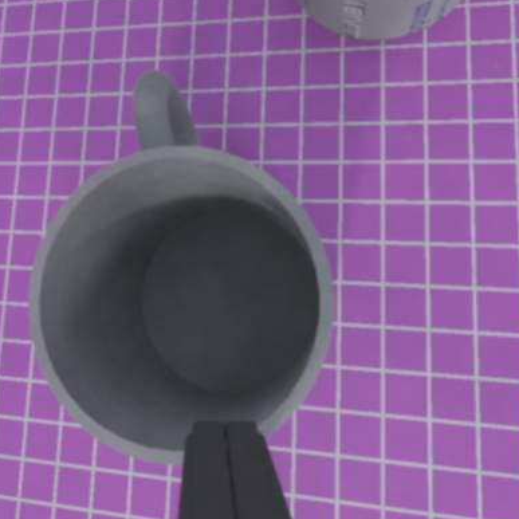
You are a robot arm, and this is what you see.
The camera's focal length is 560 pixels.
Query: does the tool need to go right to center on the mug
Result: No.
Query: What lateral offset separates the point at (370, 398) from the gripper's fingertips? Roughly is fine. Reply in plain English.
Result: Roughly 6 centimeters right.
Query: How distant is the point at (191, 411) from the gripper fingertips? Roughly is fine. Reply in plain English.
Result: My estimate: 6 centimeters.
